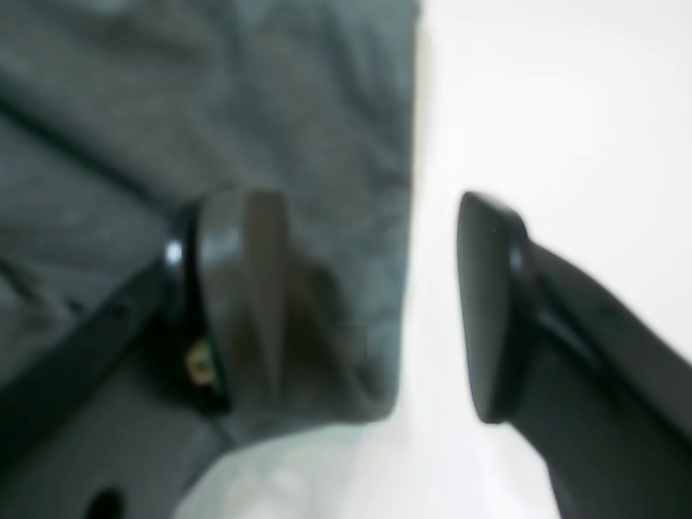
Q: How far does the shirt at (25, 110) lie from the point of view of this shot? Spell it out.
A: five inches
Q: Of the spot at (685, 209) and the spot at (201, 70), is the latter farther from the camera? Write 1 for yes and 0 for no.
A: 0
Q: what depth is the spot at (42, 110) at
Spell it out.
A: five inches
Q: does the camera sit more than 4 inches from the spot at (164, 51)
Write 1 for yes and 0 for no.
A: 1
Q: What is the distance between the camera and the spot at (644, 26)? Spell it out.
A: six inches
